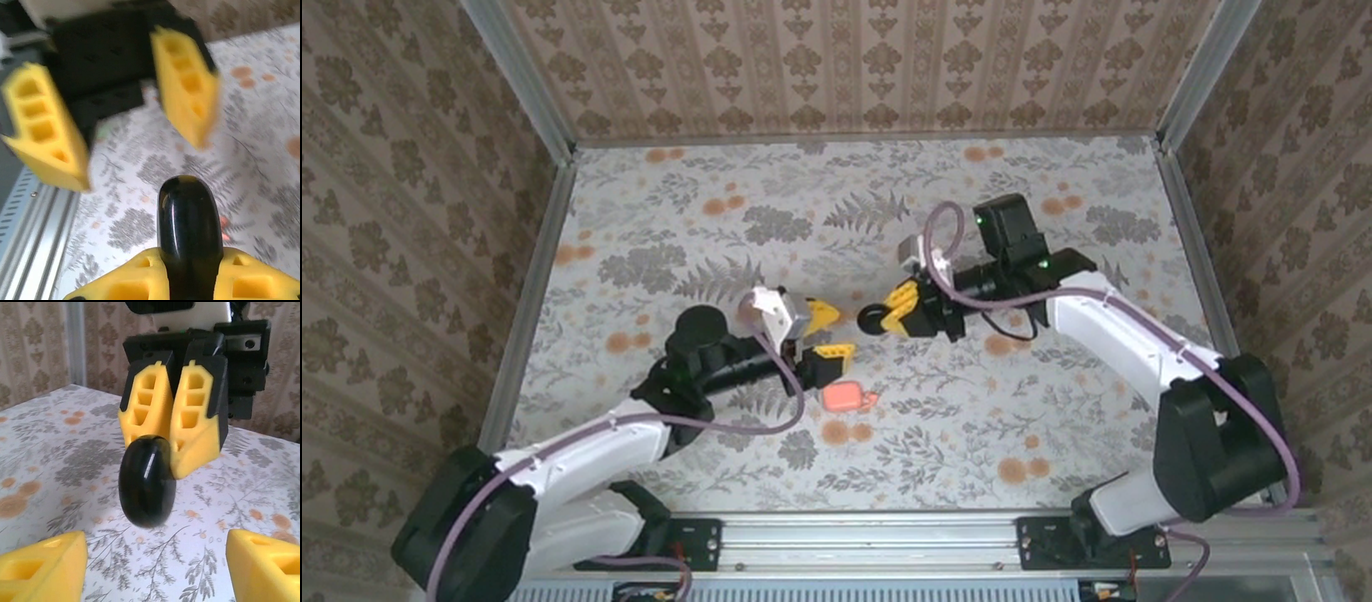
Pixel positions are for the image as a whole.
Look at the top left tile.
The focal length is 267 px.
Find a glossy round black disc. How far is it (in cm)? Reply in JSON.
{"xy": [186, 226], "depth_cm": 8.2}
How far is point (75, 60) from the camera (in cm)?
15.5
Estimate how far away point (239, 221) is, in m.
0.311
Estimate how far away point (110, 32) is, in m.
0.153
